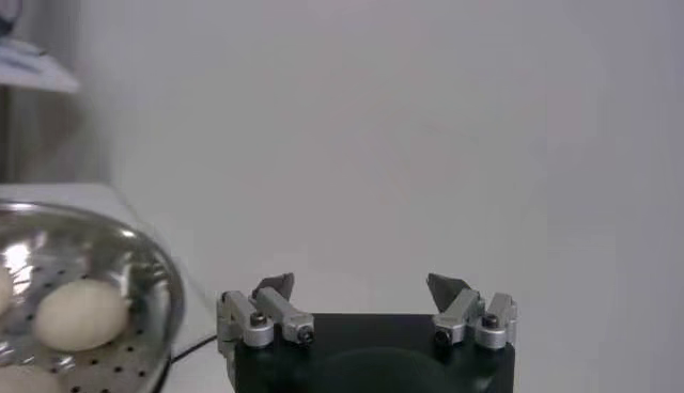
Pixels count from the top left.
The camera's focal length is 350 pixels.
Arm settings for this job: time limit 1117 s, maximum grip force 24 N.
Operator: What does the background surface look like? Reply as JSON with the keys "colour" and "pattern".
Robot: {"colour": "light grey", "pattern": "plain"}
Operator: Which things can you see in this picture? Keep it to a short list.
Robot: A perforated metal bowl, pale rounded objects, a robot gripper, a dark cable
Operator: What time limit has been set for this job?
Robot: 1117 s
Operator: For the log: distance between pixel 46,94 and the baozi at 81,314 (metres)? Digits only.
Robot: 1.064
Operator: Range to pixel 91,378 (metres)? Digits only.
Robot: 0.311
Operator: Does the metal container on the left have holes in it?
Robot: Yes, small holes.
